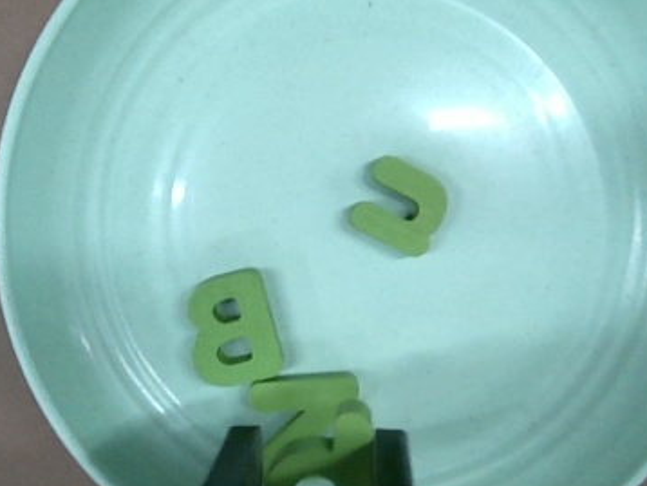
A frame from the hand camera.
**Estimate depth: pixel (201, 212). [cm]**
20.2 centimeters or so.

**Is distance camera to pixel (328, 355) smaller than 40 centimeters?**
yes

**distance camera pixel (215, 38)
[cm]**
It's about 19.6 centimeters away.

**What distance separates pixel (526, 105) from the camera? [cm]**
Roughly 20.0 centimeters from the viewpoint.

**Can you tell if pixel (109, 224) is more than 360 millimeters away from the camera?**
no

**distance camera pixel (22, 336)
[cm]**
About 18.2 centimeters from the camera.

